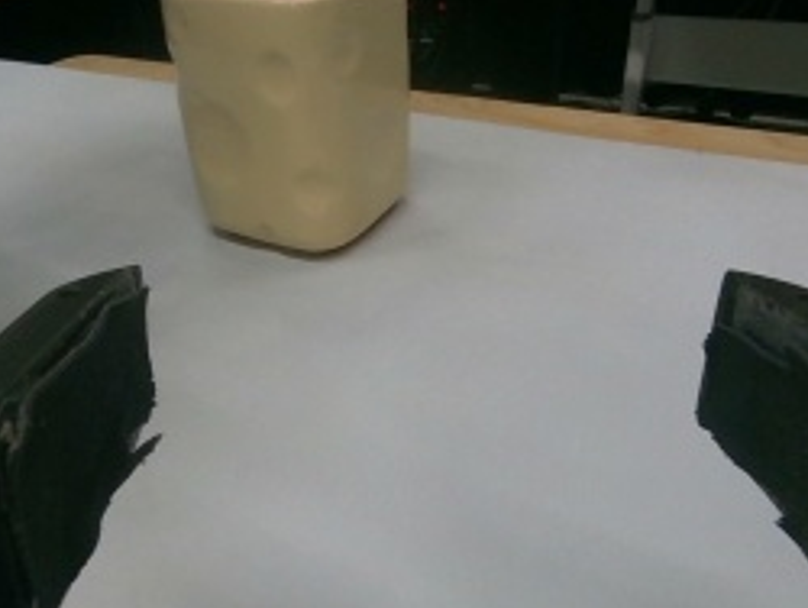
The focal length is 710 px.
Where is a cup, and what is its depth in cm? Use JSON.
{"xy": [292, 63], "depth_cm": 25.9}
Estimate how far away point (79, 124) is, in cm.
48.0
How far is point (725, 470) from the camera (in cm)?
19.9
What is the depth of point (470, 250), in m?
0.309
